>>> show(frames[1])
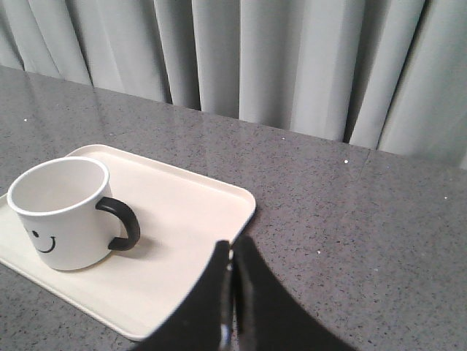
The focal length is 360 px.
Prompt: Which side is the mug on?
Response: left

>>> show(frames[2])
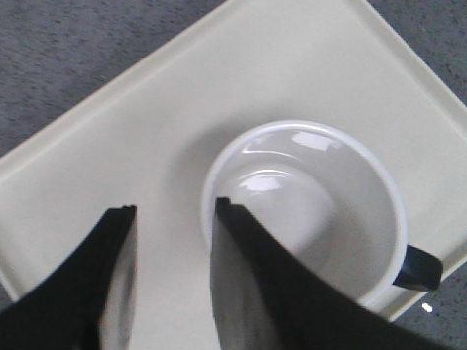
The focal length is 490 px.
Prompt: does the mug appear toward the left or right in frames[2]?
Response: right

